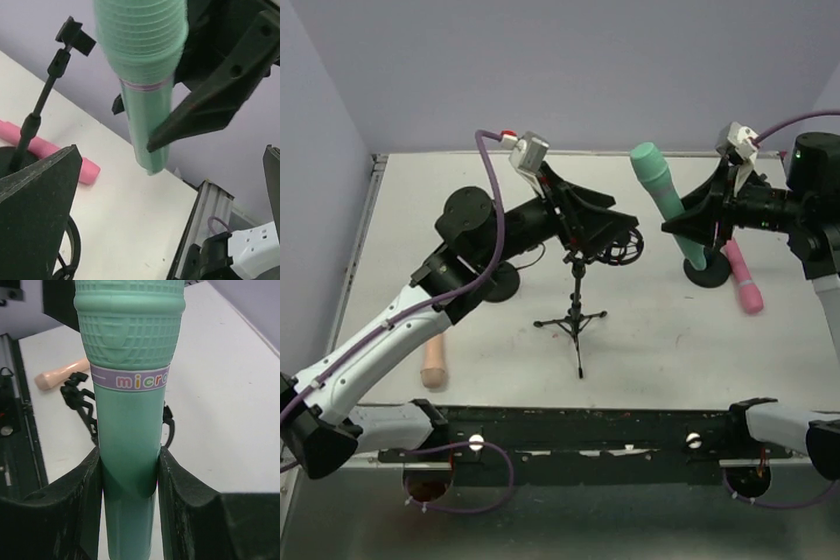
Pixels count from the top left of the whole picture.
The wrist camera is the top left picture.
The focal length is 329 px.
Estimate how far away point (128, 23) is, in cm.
13.6
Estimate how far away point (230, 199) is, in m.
0.861
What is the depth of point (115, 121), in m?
0.847
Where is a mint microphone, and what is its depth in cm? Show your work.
Location: (141, 59)
Endpoints: (108, 61), (181, 54)
Size in pixels = sqrt((181 - 108)^2 + (61 - 54)^2) = 73 px
Real size ≈ 3.6 cm
Distance from the camera = focal length * real size / size in pixels = 329 * 3.6 / 73 = 16.2 cm
